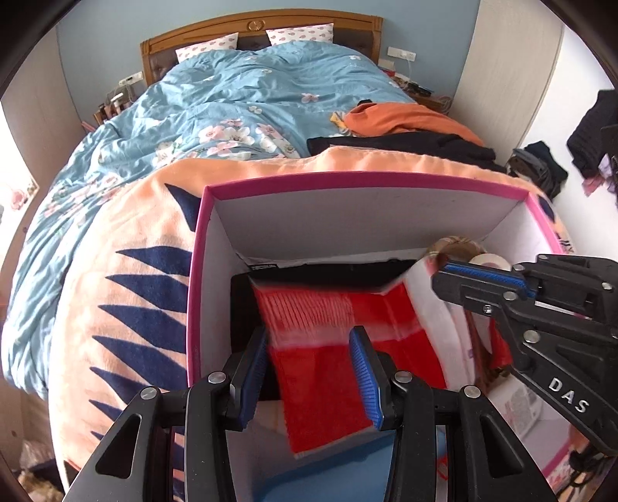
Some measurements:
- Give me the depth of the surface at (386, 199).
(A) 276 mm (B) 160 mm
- B
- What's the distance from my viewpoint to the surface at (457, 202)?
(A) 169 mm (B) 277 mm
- A
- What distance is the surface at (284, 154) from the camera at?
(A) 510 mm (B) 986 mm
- A
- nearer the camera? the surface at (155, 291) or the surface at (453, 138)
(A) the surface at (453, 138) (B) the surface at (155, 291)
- B
